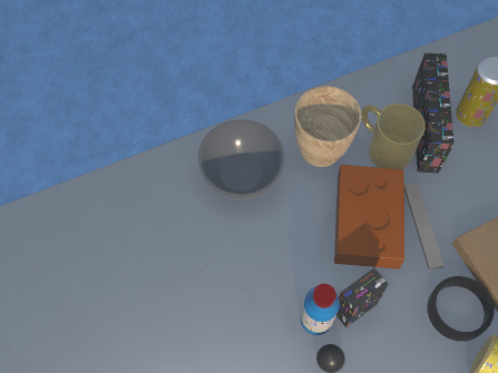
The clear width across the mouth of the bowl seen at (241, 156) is 13 cm.
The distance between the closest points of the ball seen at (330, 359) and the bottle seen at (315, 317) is 2 cm.
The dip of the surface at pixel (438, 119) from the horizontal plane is 0°.
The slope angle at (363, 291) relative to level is 0°.
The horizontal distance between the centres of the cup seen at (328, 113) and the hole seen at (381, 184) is 12 cm.
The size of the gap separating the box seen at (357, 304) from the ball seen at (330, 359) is 4 cm.
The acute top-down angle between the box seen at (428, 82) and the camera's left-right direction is 87°.
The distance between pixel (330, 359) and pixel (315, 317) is 7 cm.
